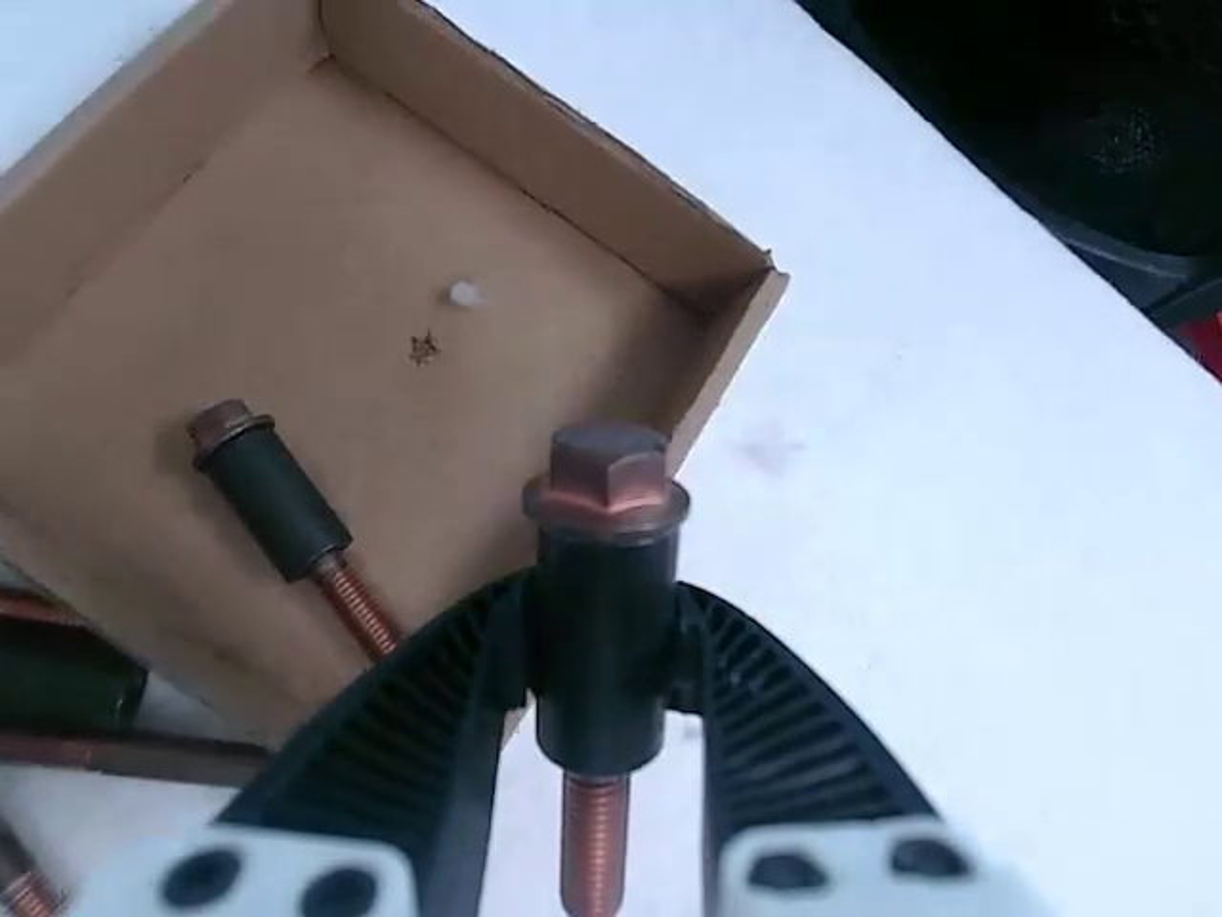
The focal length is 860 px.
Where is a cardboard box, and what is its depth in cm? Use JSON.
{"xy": [260, 211], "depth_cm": 24.4}
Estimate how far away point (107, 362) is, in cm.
22.2
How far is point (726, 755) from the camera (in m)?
0.092
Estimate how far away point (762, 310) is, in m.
0.229
